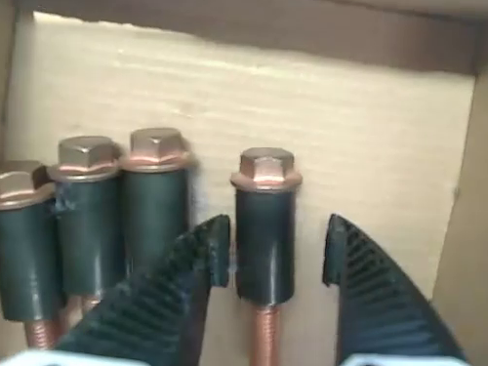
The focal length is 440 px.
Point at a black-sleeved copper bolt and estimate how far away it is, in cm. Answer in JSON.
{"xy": [266, 182], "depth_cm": 12.1}
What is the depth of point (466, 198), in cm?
13.9
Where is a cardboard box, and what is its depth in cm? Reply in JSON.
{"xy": [409, 76], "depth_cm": 13.6}
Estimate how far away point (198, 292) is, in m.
0.099
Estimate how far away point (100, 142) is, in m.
0.120
